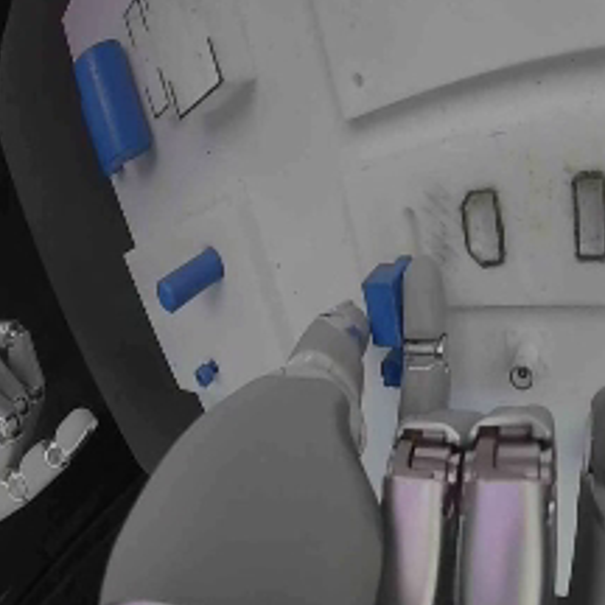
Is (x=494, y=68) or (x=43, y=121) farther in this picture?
(x=43, y=121)

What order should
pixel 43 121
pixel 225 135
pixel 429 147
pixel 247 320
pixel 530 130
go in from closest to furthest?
pixel 530 130
pixel 429 147
pixel 225 135
pixel 247 320
pixel 43 121

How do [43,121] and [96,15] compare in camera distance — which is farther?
[43,121]

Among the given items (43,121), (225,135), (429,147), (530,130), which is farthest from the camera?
(43,121)

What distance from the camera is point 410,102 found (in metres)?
0.13

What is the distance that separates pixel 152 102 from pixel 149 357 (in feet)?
0.79

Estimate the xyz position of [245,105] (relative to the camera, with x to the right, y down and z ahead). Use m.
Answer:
(-0.029, -0.077, 0.179)

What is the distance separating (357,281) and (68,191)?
1.153 feet

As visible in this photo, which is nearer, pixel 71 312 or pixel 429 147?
pixel 429 147

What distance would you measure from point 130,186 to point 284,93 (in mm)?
162

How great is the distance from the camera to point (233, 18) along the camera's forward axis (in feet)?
0.52

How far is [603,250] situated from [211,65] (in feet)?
0.54

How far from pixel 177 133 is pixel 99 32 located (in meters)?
0.10

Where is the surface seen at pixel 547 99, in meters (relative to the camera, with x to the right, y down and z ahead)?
(0.075, -0.055, 0.100)

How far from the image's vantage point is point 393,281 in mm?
132

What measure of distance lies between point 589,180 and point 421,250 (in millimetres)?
65

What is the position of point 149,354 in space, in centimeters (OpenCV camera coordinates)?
(-16.0, 3.9, 38.2)

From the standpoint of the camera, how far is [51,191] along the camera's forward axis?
0.41 m

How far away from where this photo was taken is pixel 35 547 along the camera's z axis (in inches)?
37.80

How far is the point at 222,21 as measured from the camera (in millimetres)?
154

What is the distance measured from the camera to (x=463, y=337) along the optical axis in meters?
0.15

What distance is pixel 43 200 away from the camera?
0.44 metres

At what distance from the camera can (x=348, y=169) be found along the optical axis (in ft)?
0.49
